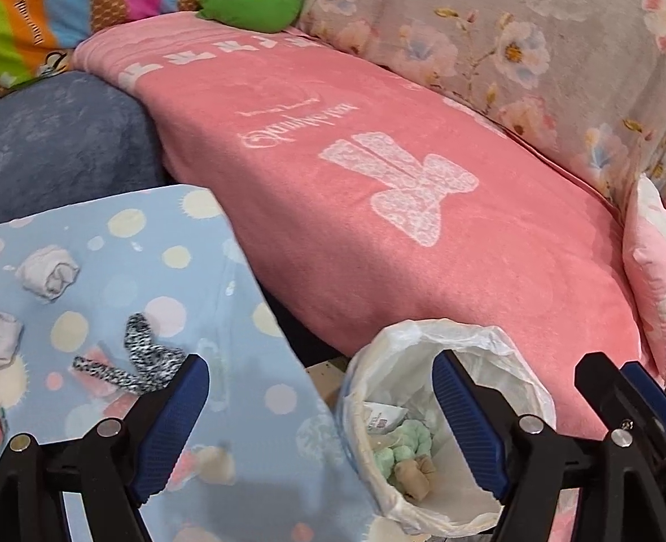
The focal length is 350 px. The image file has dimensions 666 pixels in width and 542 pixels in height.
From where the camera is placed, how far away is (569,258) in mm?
526

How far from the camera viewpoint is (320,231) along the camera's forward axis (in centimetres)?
45.4

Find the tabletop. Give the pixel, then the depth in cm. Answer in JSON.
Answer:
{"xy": [261, 516], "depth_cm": 22.8}

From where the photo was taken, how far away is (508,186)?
0.621 metres

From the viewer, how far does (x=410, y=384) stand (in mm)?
474

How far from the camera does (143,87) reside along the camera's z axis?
1.797 ft

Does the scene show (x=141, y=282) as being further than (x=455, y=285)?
No

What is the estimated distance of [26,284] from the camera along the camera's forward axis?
0.259 meters

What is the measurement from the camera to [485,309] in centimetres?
39.7

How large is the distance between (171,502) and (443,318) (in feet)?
1.160

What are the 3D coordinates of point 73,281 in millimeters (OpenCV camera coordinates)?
(-283, 14, 302)

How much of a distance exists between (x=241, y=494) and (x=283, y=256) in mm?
347

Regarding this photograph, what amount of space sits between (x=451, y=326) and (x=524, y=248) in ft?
0.781

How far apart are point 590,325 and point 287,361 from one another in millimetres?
462

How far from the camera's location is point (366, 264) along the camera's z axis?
1.446 feet

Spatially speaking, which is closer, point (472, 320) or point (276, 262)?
point (472, 320)

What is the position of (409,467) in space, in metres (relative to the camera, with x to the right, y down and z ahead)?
(0.110, 0.278, 0.427)

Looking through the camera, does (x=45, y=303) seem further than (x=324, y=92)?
No

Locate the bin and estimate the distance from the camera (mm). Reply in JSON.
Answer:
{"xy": [509, 349], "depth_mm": 377}
